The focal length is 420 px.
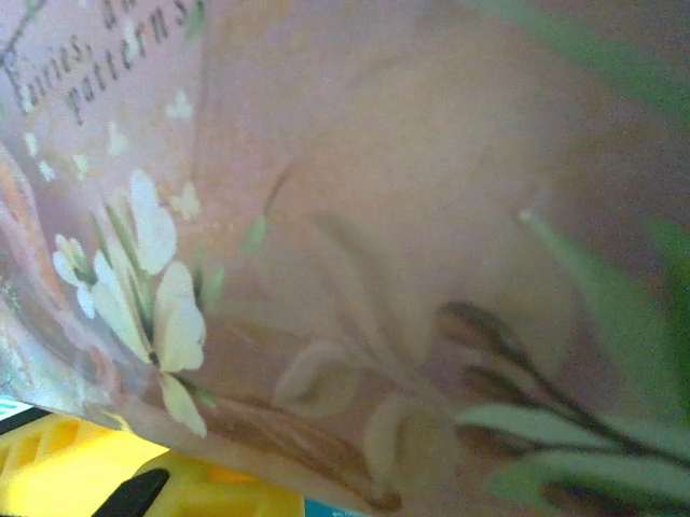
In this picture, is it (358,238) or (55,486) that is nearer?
(358,238)

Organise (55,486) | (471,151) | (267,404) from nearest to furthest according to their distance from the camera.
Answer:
(471,151) → (267,404) → (55,486)

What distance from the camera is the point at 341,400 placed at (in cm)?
6.4

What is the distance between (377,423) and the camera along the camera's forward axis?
0.06 m

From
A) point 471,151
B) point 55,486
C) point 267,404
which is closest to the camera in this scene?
point 471,151

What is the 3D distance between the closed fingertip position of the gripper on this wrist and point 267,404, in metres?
0.03

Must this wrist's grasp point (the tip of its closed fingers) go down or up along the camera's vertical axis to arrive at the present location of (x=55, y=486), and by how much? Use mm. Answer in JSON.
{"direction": "down", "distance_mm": 33}

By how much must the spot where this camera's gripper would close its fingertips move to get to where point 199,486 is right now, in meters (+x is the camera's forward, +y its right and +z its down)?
(-0.034, -0.021, -0.004)

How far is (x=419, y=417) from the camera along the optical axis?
0.06m

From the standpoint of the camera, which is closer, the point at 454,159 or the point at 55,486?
the point at 454,159

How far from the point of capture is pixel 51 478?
0.12m

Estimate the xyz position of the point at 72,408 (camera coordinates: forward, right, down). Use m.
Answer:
(0.122, -0.077, 0.043)

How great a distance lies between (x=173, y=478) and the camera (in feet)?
0.20

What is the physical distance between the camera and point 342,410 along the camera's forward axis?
6.5 cm

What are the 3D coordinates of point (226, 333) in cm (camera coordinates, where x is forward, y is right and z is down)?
(7.3, -2.0, 1.3)

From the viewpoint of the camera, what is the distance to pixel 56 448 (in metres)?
0.12

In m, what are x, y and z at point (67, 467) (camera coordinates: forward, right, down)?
(0.124, -0.081, 0.062)

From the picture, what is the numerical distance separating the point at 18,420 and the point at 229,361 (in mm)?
112

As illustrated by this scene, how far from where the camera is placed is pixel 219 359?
76mm

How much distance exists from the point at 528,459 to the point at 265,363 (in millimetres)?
41

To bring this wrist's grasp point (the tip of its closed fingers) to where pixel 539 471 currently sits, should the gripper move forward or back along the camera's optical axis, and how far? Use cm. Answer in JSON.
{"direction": "back", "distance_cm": 4.0}

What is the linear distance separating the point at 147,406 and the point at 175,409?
0.036ft

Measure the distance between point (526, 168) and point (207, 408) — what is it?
0.07 meters

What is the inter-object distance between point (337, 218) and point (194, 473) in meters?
0.04

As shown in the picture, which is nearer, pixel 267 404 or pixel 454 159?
pixel 454 159

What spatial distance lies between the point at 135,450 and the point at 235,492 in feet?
0.27

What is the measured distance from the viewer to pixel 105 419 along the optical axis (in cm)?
10.9
